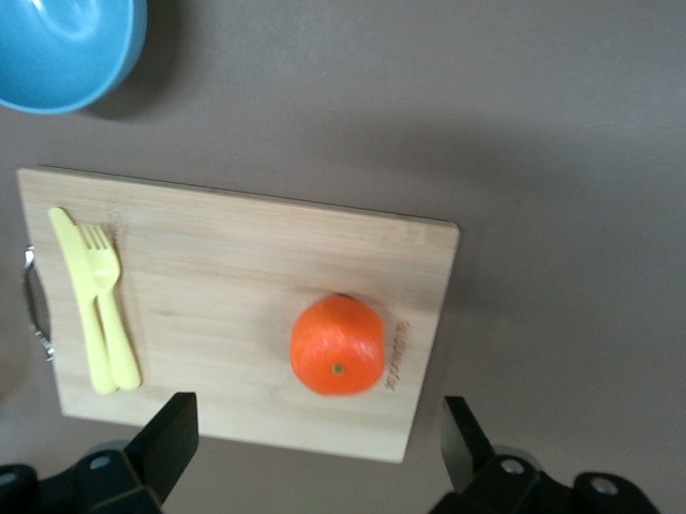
What's the sideways correction so the jaws line up with the orange in m?

right by 0.004

Ignoring left-right and up-down, how far ahead of the fingers along the gripper's axis is the wooden cutting board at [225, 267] in m? Number only.

0.166

Distance and direction, both horizontal and vertical, from the gripper's aim to the wooden cutting board in m?

left by 0.085 and up by 0.044

What is the depth gap between the gripper fingertips and the orange, along the approach direction only in m? Number only.

0.120

